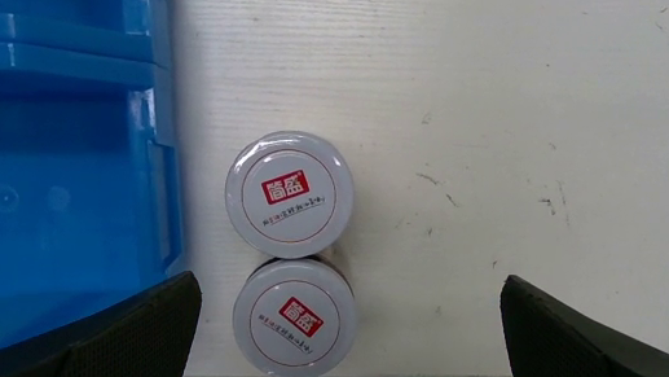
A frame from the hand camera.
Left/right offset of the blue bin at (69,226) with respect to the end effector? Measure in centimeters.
18.8 centimeters left
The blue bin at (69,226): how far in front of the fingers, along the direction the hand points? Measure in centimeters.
About 12.3 centimeters
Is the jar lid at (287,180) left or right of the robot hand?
Left
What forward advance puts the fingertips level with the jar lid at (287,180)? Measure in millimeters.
About 87 millimeters
